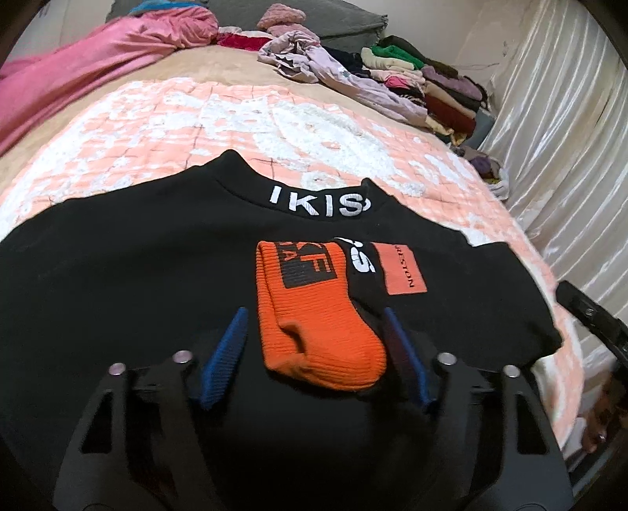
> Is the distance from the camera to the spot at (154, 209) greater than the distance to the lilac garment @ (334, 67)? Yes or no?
no
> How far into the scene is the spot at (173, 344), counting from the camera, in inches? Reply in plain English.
From the viewpoint of this photo, the spot at (173, 344) is 3.4 in away.
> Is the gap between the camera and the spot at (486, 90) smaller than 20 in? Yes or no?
no
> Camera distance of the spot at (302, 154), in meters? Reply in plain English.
Seen from the camera, the spot at (302, 154) lies at a depth of 0.256 m.
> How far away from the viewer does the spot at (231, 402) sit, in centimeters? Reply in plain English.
The spot at (231, 402) lies at roughly 7.3 cm from the camera.
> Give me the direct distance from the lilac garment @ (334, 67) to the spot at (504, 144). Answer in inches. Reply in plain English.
Measured in 3D, the distance from the lilac garment @ (334, 67) to the spot at (504, 144) is 60.0 in.
